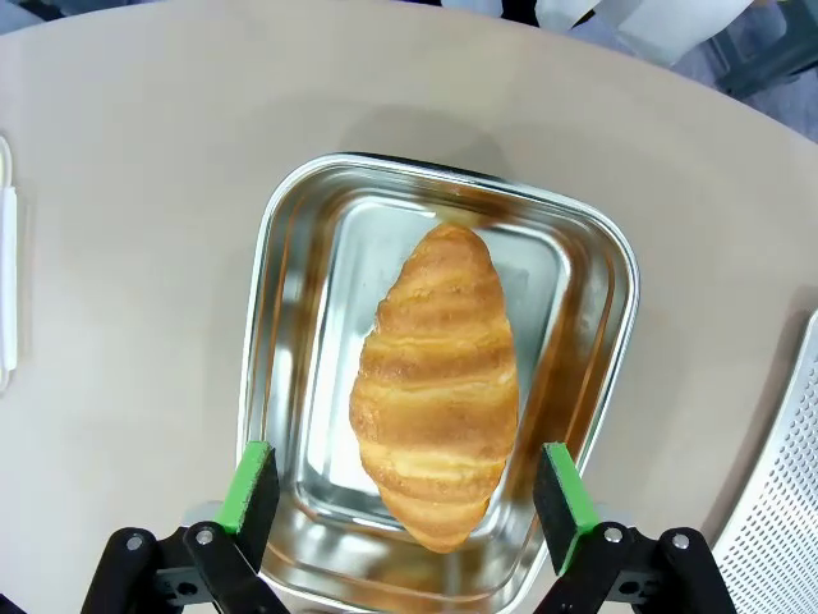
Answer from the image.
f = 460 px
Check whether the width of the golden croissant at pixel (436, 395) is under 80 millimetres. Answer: yes
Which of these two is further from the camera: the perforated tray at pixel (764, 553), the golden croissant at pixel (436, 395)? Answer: the perforated tray
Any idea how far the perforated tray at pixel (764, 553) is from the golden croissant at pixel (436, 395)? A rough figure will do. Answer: roughly 28 centimetres
